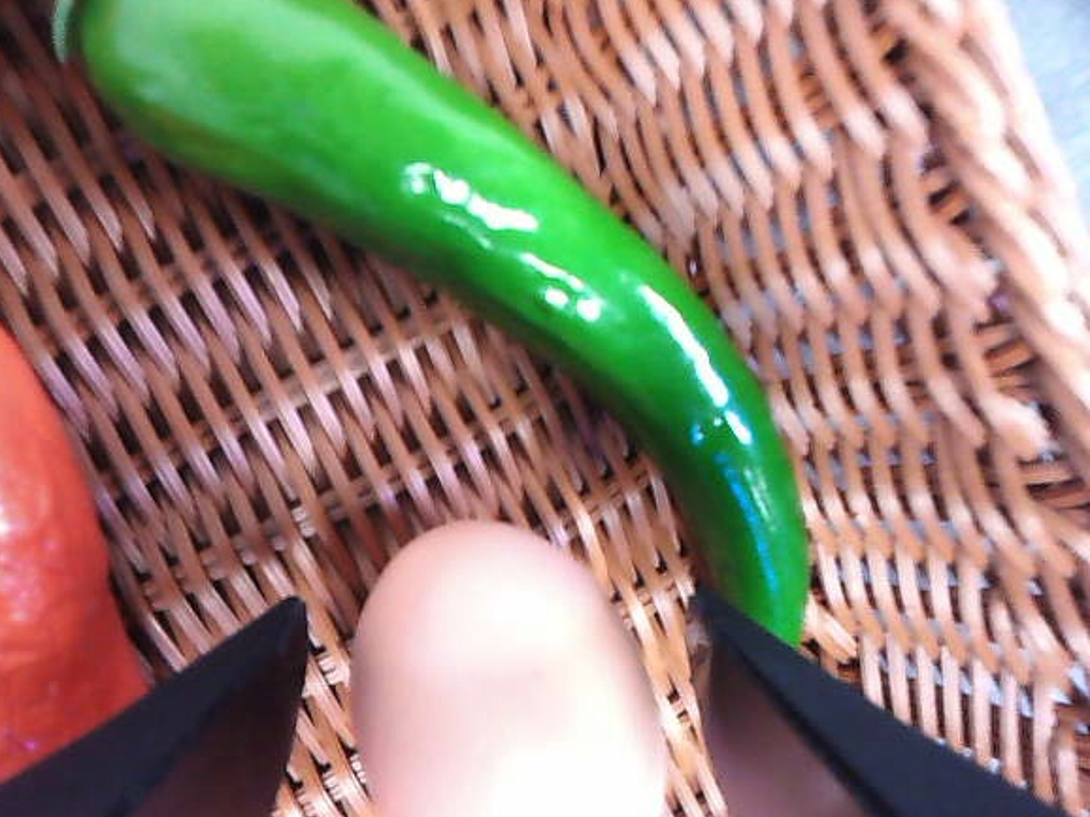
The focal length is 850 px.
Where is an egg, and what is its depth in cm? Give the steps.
Position in the image: (510, 734)
Edge pixels: (353, 692), (651, 692)
Span in pixels = 651 - 353 = 298 px
Physical span ≈ 4.3 cm
Depth = focal length × physical span / span in pixels = 850 × 4.3 / 298 = 12.3 cm
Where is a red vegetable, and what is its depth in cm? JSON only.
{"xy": [10, 655], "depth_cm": 10.8}
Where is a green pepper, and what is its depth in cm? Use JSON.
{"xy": [257, 78], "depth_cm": 10.6}
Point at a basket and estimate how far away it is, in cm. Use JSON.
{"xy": [819, 127], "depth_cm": 11.9}
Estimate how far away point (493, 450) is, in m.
0.149
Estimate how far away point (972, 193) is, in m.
0.110
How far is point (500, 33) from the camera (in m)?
0.141
